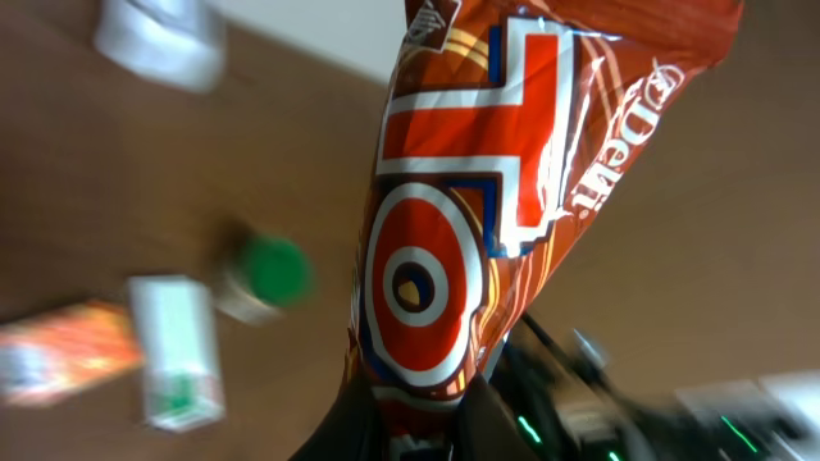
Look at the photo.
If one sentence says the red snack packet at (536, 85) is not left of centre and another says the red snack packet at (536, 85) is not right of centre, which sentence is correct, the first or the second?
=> the first
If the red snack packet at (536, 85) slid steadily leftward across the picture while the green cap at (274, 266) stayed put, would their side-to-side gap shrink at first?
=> yes
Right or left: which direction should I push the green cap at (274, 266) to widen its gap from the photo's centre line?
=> left
